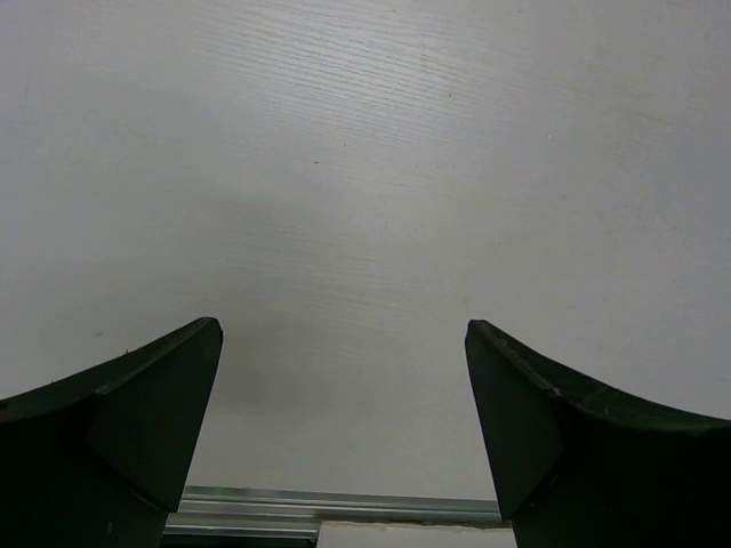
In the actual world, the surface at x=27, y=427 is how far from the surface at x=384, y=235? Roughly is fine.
12 inches
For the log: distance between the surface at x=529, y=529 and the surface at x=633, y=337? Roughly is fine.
16 inches
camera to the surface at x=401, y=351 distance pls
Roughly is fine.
15 inches
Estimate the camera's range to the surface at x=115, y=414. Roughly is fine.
3 inches
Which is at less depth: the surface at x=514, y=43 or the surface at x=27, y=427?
the surface at x=27, y=427
